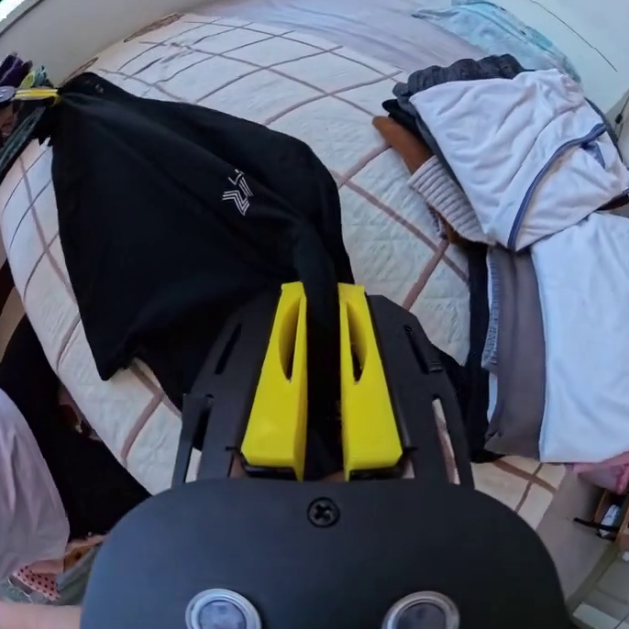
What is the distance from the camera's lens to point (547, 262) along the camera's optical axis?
0.590ft

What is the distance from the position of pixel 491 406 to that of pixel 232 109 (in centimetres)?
60.0

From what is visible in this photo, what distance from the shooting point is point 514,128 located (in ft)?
0.607

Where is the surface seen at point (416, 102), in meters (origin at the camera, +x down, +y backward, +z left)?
(-0.250, -0.226, -0.115)

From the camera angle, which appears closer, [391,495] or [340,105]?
[391,495]

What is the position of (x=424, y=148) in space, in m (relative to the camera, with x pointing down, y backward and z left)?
(-0.243, -0.307, -0.156)

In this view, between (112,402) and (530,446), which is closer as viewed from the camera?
(530,446)

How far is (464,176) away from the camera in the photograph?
8.56 inches

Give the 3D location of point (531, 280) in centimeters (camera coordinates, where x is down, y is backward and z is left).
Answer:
(-3.5, -19.5, -21.1)

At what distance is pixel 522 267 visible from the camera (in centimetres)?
20.5

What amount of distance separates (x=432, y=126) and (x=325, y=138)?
0.193 m

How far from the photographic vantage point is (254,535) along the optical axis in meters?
0.040

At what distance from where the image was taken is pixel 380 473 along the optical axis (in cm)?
5.9

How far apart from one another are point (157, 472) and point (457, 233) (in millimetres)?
500

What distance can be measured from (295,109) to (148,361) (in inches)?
18.05

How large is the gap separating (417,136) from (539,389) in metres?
0.369

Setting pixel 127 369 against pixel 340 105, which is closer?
pixel 127 369

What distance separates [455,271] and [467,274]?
2.1 centimetres

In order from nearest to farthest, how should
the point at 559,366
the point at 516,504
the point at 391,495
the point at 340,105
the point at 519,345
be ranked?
the point at 391,495
the point at 559,366
the point at 519,345
the point at 516,504
the point at 340,105

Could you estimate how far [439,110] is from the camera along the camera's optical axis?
214 millimetres

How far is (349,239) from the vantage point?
324mm

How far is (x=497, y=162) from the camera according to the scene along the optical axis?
0.640 feet

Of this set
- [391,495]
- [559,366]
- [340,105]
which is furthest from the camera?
[340,105]
